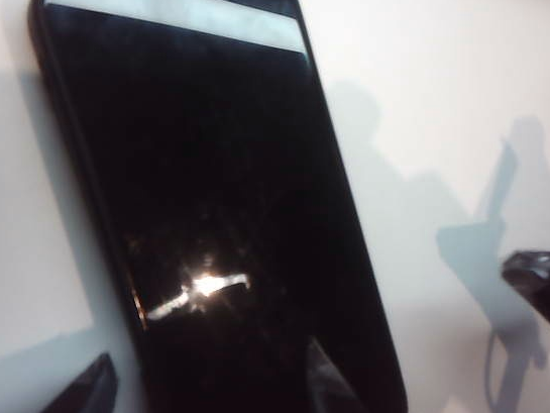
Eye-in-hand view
The in-plane displacement between the gripper axis and the phone amounts to 0.4 cm to the left and 1.8 cm up.
